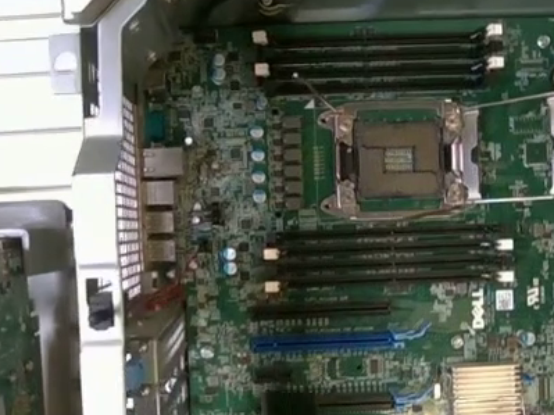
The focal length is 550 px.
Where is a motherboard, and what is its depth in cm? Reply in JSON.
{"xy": [385, 229], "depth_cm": 35.4}
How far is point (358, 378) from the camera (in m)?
0.360
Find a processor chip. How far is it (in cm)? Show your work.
Location: (397, 154)
Edges: (356, 161), (444, 159)
Apparent size = sqrt((444 - 356)**2 + (161 - 159)**2) = 88 px
Real size ~ 5.7 cm
Distance = focal length * real size / apparent size = 550 * 5.7 / 88 = 35.6 cm
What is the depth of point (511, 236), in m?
0.356
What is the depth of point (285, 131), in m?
0.351
